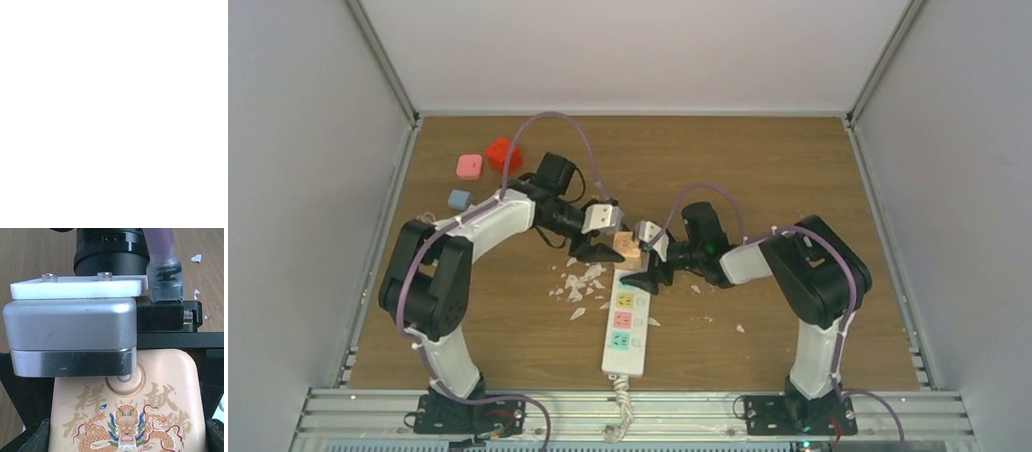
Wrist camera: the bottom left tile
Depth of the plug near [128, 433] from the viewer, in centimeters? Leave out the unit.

8.1

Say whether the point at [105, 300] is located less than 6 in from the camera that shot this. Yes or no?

yes

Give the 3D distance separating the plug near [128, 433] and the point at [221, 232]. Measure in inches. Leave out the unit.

14.1

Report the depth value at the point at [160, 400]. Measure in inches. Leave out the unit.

3.4

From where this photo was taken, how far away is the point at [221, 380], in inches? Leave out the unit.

5.1

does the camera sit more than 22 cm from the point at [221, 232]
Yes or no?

yes

